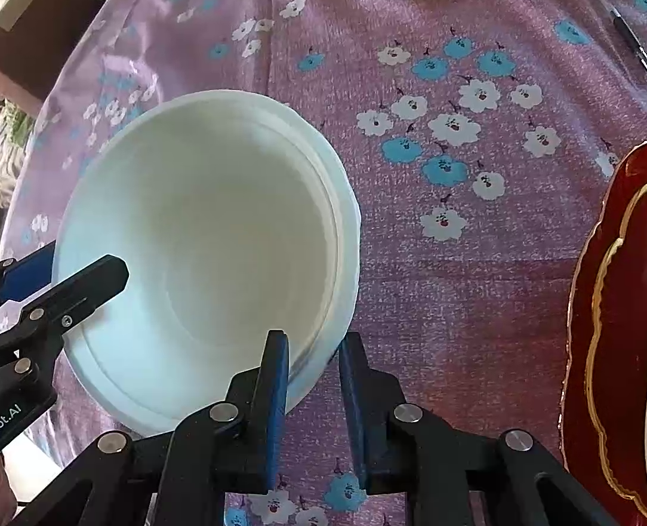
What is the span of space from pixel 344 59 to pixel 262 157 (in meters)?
0.118

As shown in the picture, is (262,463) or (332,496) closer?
(262,463)

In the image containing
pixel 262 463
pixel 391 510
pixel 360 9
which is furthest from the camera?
pixel 360 9

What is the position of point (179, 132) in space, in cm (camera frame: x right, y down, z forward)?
(-7.0, -6.3, 16.1)

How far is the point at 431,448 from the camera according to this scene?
68mm

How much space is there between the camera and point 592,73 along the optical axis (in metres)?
0.150

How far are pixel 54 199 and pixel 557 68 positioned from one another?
47.9 cm

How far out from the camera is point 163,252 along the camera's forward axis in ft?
0.595

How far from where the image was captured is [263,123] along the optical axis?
146 millimetres

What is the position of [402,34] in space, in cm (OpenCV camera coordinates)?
(5.6, -15.4, 21.1)

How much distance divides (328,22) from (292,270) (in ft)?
0.645

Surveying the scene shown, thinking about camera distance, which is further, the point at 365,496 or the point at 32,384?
the point at 365,496

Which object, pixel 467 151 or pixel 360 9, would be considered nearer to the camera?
pixel 467 151

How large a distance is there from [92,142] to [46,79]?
1.245 meters

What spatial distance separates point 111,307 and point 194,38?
28.0 cm

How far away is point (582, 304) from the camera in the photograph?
10.8 centimetres

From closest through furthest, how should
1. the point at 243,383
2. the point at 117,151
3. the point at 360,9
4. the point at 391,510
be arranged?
the point at 243,383, the point at 391,510, the point at 117,151, the point at 360,9

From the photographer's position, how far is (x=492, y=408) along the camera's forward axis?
0.144m

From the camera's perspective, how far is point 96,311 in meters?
0.155

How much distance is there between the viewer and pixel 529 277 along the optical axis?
0.153m

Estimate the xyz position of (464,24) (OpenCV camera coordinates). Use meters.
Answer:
(0.095, -0.155, 0.191)

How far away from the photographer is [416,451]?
0.068 metres

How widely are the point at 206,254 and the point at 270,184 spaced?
0.167 ft
